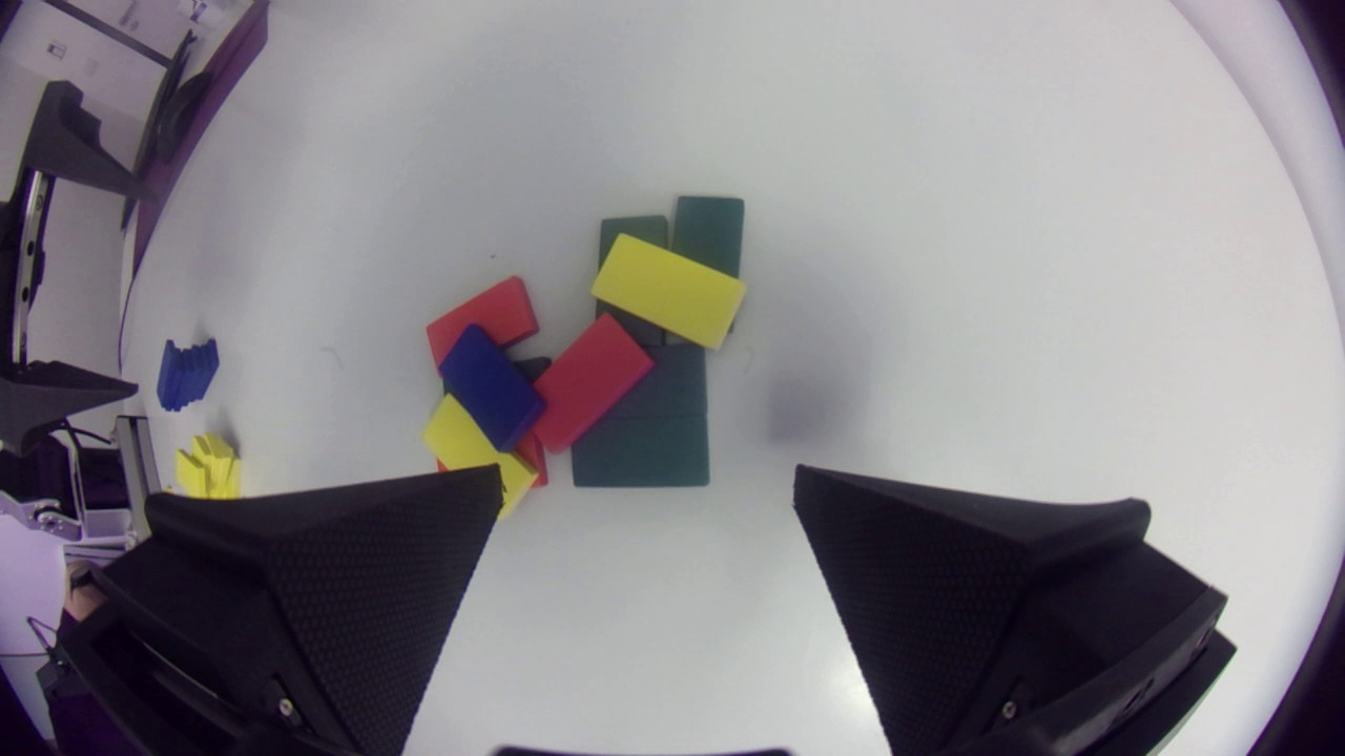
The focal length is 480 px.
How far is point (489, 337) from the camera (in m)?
0.152
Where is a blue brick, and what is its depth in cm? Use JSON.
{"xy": [490, 384], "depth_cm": 14.5}
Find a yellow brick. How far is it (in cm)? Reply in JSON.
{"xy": [667, 290], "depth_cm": 13.7}
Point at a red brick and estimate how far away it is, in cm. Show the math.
Pixel: (592, 380)
Opposite edges: (530, 434), (630, 338)
Size in pixels = √((630 − 530)² + (434 − 338)²) = 139 px
True size ≈ 4.3 cm
Distance from the camera = focal length × true size ÷ size in pixels = 480 × 4.3 ÷ 139 = 14.8 cm
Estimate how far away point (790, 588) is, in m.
0.131
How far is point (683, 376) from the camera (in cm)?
14.0
